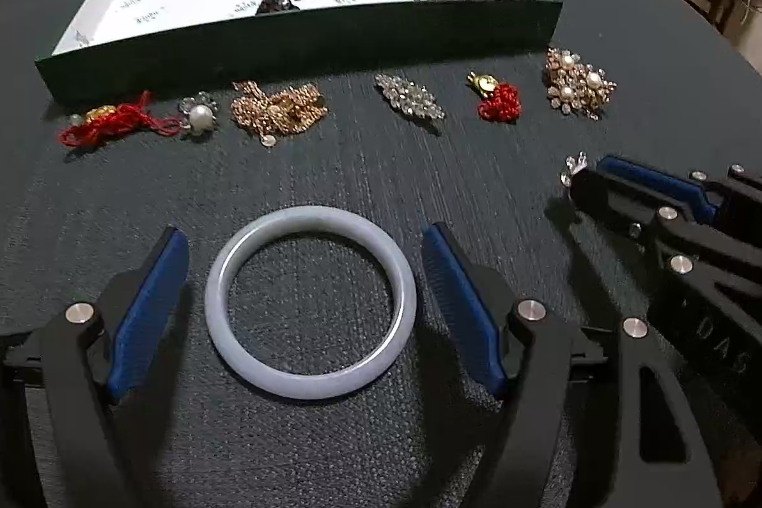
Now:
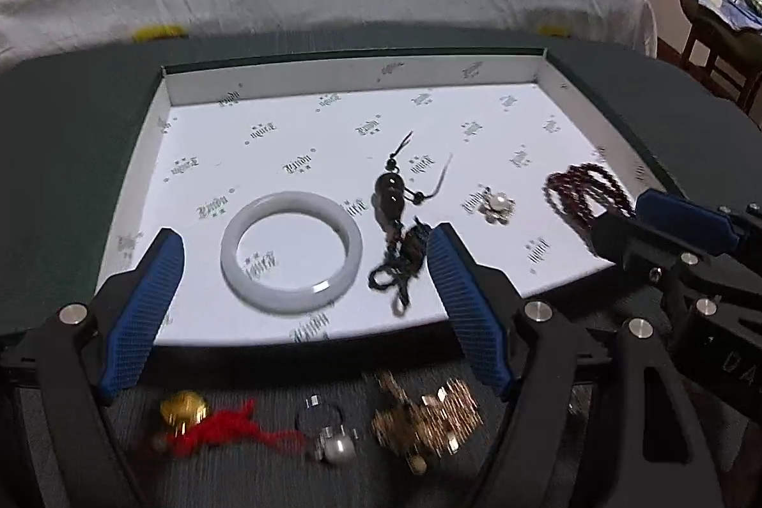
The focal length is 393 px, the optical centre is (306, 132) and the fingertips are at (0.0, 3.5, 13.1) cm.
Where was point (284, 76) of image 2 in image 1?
out of view
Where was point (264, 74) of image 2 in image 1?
out of view
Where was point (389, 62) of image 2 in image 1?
out of view
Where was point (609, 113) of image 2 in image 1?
out of view
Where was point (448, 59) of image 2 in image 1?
out of view
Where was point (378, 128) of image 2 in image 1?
out of view
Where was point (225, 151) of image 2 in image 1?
out of view
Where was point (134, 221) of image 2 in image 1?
[88, 29]
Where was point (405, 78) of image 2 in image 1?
out of view
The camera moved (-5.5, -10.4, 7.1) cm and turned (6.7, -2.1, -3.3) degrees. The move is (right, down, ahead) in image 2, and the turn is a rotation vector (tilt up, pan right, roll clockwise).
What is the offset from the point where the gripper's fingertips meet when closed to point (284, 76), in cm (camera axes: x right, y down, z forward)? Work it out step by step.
Match in image 1: out of view, so can't triangulate
Estimated depth: about 29.5 cm
Right of the camera = (x - centre x) * depth / focal length = (284 - 306) * 29.5 / 393 = -1.7 cm
Down from the camera = (y - centre y) * depth / focal length = (76 - 132) * 29.5 / 393 = -4.2 cm
From the fingertips = (right, down, depth) - fingertips = (-1.7, -4.2, 29.5) - (0.0, 3.5, 13.1) = (-1.7, -7.7, 16.4) cm
Is that point where the fingertips would close? no
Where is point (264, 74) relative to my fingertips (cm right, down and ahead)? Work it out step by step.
Match in image 1: out of view, so can't triangulate
Estimated depth: about 29.2 cm
Right of the camera = (x - centre x) * depth / focal length = (264 - 306) * 29.2 / 393 = -3.1 cm
Down from the camera = (y - centre y) * depth / focal length = (74 - 132) * 29.2 / 393 = -4.3 cm
From the fingertips = (right, down, depth) - fingertips = (-3.1, -4.3, 29.2) - (0.0, 3.5, 13.1) = (-3.1, -7.8, 16.1) cm
Is that point where the fingertips would close? no
